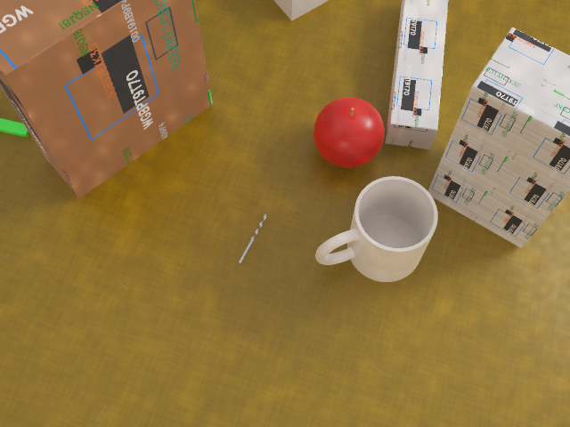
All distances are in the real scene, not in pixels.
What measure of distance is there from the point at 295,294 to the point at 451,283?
143mm

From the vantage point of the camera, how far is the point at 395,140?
696 millimetres

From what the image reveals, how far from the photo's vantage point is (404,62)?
27.48 inches

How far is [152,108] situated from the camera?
2.142 feet

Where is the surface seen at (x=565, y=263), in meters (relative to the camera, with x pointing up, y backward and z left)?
(-0.047, -0.651, -0.259)

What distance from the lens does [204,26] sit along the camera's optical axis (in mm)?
765

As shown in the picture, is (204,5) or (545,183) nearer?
(545,183)

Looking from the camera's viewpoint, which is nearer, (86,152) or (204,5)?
(86,152)

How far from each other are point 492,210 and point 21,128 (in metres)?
0.463

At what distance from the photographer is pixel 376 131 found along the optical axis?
649mm

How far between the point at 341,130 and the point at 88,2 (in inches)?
9.63

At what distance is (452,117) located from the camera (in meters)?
0.717

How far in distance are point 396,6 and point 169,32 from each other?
0.299 m

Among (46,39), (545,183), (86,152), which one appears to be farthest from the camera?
(86,152)

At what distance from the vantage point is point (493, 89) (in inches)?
20.26

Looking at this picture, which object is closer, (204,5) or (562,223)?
(562,223)

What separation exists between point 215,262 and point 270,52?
245 mm

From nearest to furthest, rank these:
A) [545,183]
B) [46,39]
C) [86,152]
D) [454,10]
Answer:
[46,39], [545,183], [86,152], [454,10]

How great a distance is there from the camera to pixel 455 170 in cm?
61.7

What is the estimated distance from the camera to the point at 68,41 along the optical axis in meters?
0.514

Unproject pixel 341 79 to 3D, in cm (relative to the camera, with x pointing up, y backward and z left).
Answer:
(14.0, -73.6, -5.9)

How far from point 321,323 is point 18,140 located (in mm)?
354

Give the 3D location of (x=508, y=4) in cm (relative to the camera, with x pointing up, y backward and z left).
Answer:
(23.1, -77.8, -24.8)
